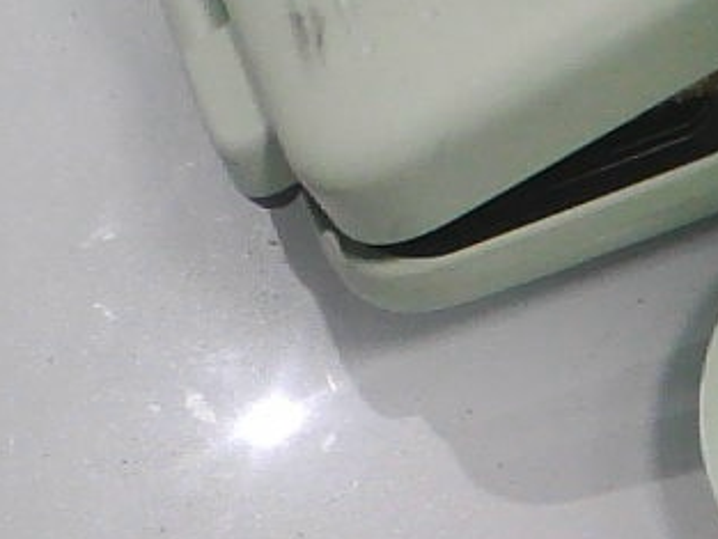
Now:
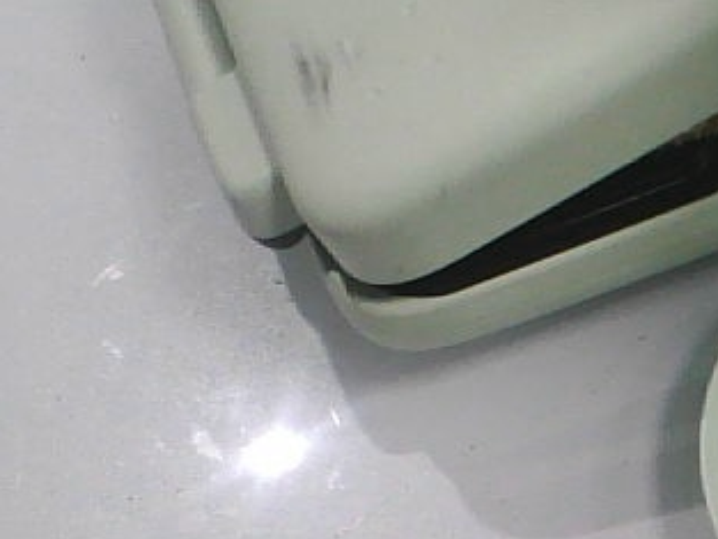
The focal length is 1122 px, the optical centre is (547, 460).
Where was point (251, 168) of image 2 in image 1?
[244, 126]
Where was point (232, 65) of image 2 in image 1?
[225, 20]
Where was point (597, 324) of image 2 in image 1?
[596, 287]
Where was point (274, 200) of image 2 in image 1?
[268, 158]
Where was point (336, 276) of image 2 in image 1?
[331, 236]
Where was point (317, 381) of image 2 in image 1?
[313, 344]
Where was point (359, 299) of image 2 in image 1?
[354, 260]
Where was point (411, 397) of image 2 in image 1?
[408, 361]
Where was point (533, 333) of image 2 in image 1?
[531, 296]
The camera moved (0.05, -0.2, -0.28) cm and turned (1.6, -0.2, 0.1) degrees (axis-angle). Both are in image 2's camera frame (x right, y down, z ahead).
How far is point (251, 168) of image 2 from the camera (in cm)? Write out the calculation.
Same point in image 1: (244, 126)
Lens distortion: small
With the camera's turn undone = (244, 126) rotated by (-1.6, 0.2, -0.1) degrees = (250, 161)
Disparity in y = 161 − 168 = -7 px, too small to triangulate
Estimated depth ≈ 33.5 cm
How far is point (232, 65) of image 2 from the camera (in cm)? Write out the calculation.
Same point in image 1: (225, 20)
Lens distortion: small
With the camera's turn undone = (225, 20) rotated by (-1.6, 0.2, -0.1) degrees = (232, 57)
Disparity in y = 57 − 65 = -8 px, too small to triangulate
Estimated depth ≈ 36.0 cm
